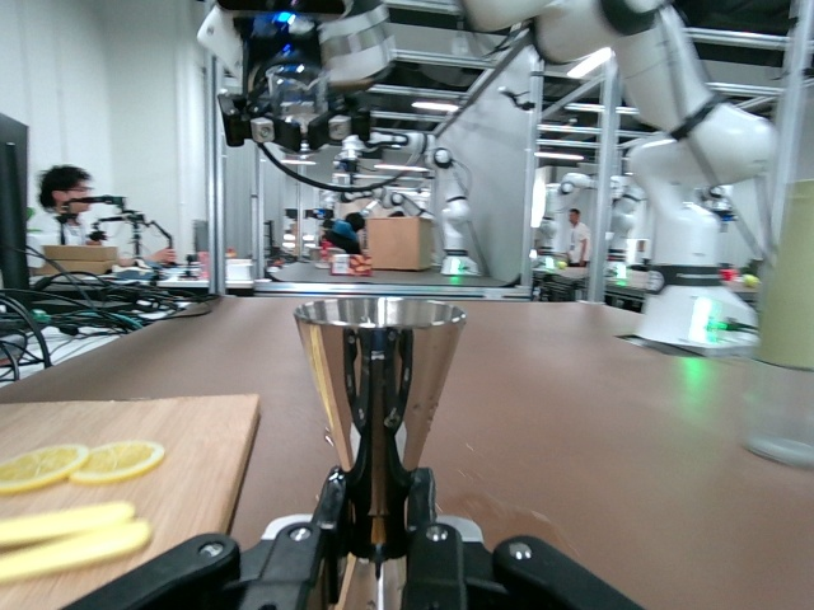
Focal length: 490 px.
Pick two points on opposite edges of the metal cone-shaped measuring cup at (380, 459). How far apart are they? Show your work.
Physical span ≈ 7.9 cm
Edges: (380, 298), (380, 559)
Apparent span = 559 - 298 = 261 px
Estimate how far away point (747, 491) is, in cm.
36.2
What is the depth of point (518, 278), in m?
2.261
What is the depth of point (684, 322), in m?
0.859
